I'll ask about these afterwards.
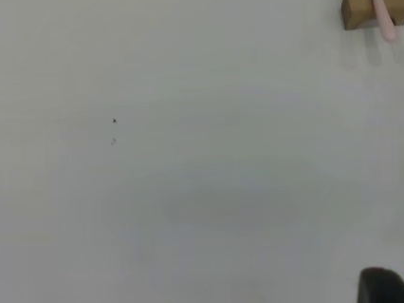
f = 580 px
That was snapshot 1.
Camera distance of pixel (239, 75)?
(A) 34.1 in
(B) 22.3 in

(B)

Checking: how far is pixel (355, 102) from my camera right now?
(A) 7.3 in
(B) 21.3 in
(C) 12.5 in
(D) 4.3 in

(B)

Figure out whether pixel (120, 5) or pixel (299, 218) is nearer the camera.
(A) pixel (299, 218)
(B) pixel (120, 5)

(A)

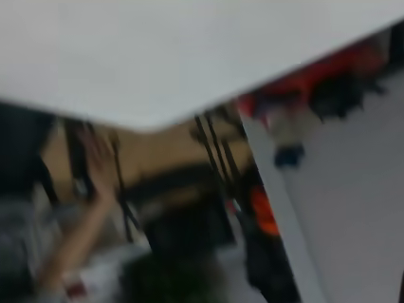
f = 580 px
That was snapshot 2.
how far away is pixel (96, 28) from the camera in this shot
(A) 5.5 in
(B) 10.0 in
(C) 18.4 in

(C)

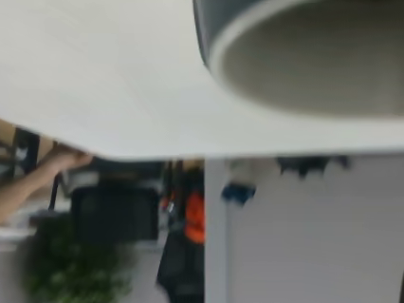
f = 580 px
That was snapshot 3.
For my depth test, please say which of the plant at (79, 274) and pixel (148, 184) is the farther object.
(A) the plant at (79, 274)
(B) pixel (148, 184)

(A)

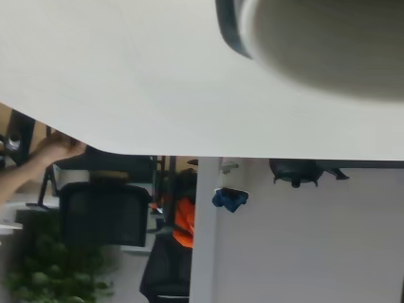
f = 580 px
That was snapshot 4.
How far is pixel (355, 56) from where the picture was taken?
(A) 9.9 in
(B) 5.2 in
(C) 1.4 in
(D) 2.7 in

(B)

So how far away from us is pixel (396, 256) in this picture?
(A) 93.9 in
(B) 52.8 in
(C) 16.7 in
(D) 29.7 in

(B)

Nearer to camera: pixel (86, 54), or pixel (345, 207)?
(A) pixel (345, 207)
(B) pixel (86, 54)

(B)

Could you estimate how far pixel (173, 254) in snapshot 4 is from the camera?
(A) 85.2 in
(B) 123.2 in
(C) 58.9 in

(B)

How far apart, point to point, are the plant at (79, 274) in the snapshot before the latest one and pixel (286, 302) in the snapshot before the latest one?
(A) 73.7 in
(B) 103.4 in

(B)

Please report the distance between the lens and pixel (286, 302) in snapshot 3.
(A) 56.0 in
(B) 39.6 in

(A)

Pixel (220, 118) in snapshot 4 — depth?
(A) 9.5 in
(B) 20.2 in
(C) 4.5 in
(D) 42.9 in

(B)

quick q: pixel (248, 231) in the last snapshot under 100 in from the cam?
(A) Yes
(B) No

(A)

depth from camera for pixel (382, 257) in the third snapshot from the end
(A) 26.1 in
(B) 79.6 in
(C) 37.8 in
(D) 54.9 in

(D)

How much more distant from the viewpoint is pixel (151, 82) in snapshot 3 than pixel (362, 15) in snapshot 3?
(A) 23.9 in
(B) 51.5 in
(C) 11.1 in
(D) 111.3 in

(C)

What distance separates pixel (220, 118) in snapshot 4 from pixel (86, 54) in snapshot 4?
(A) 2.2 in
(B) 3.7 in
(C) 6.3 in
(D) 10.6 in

(C)

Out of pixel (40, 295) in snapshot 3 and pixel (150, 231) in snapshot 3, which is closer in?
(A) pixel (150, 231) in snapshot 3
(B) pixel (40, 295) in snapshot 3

(A)

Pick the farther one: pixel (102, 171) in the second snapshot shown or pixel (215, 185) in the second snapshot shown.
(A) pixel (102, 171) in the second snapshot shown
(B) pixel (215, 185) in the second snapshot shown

(B)

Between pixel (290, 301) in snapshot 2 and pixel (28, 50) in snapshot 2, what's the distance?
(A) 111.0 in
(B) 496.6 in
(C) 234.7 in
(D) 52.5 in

(A)

